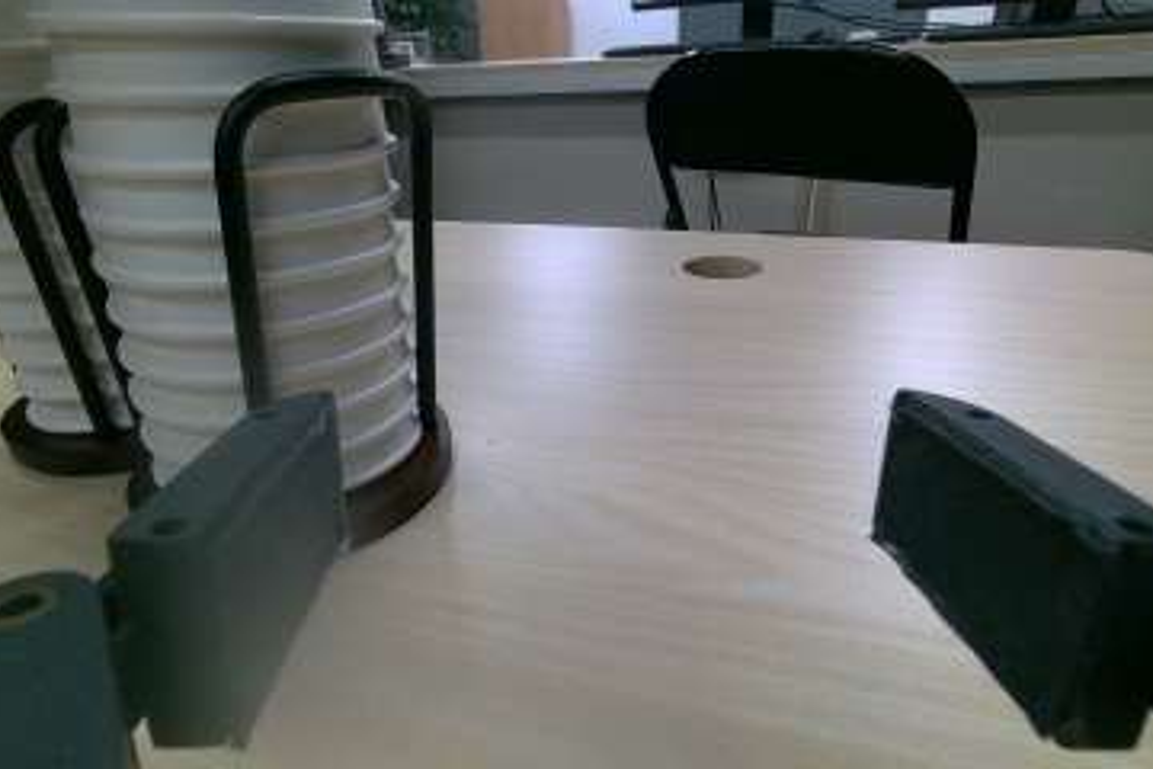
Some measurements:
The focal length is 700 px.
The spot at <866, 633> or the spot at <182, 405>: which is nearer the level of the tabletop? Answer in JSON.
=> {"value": "spot at <866, 633>"}
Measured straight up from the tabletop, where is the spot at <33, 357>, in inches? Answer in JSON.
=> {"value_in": 1.7}
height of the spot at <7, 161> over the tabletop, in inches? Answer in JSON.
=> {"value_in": 4.4}
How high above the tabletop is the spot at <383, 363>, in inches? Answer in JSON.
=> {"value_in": 2.0}
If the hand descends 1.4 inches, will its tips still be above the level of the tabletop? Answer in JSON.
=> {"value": true}
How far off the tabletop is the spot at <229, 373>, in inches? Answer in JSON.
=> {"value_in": 2.4}
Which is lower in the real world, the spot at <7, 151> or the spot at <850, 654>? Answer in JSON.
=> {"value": "spot at <850, 654>"}
